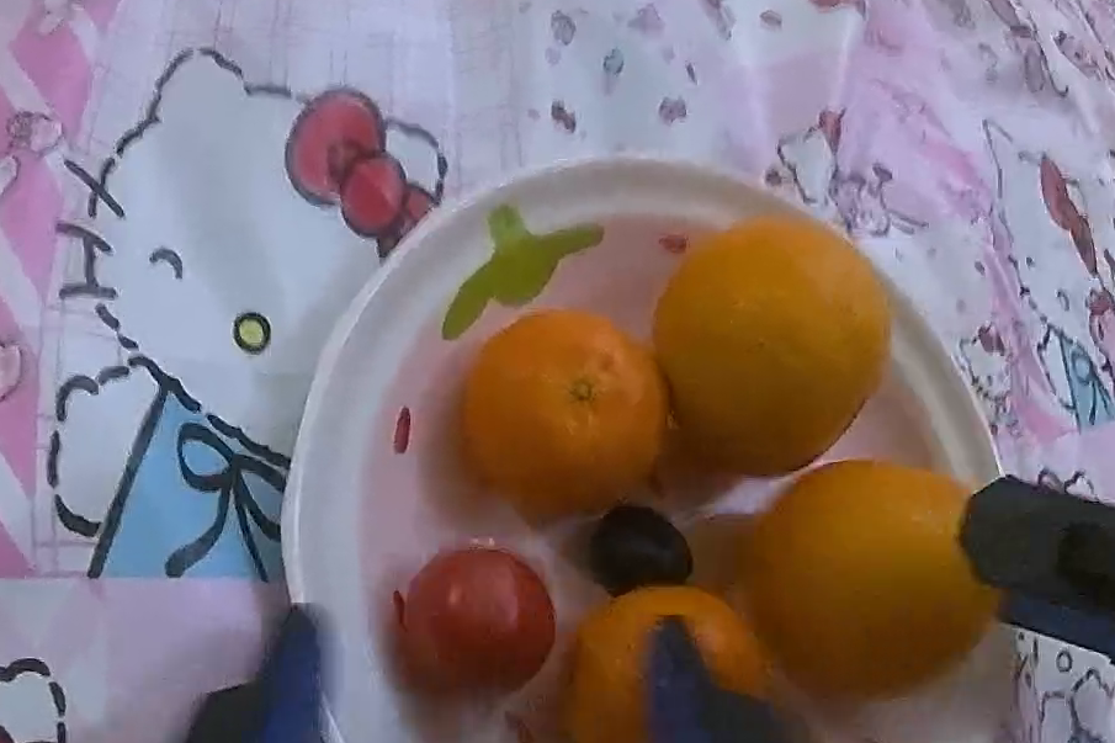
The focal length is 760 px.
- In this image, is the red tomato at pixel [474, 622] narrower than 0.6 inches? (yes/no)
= No
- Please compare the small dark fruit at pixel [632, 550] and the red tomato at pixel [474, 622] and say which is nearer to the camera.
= red tomato
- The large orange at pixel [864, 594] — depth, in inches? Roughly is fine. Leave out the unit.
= 5
